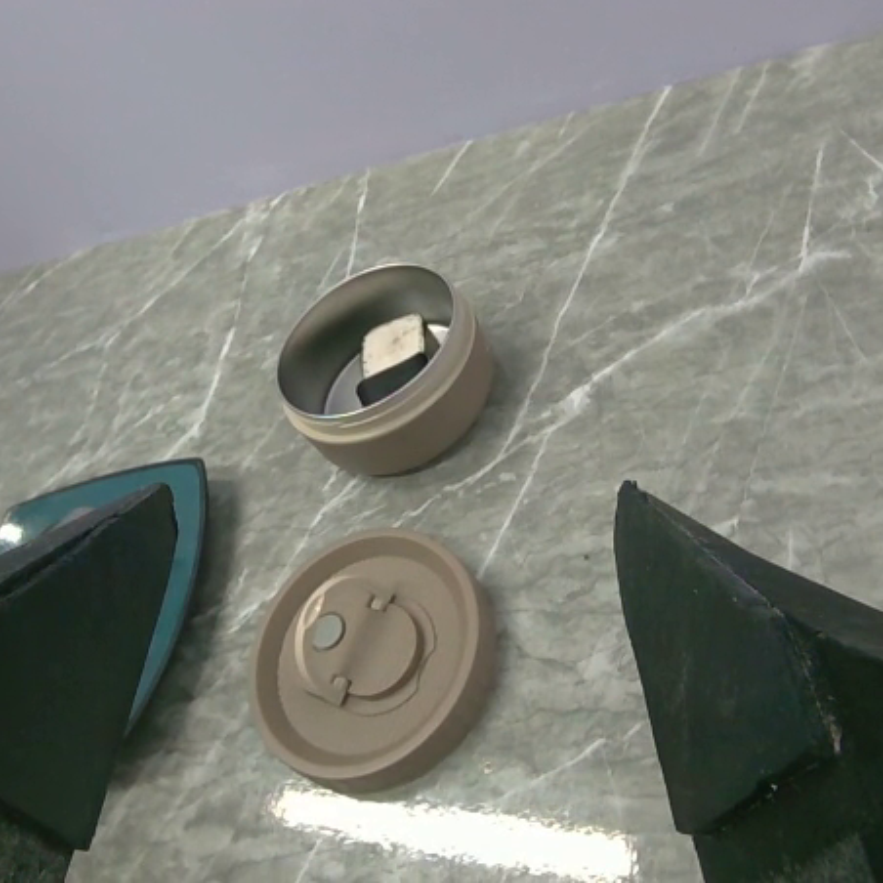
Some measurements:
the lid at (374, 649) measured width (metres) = 0.11
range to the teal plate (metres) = 0.51
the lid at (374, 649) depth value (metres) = 0.34
